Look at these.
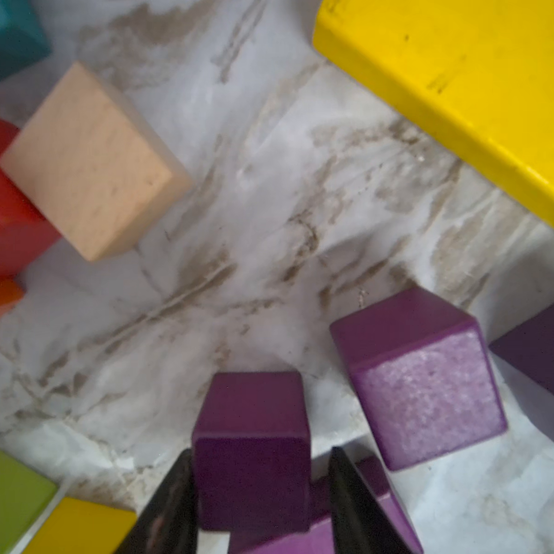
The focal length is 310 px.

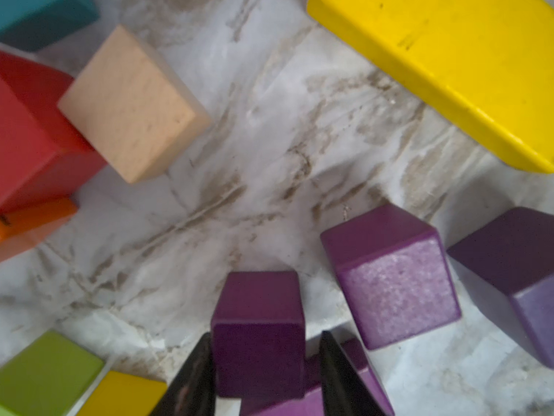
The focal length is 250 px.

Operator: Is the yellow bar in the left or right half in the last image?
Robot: right
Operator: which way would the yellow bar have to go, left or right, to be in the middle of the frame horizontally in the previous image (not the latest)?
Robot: left
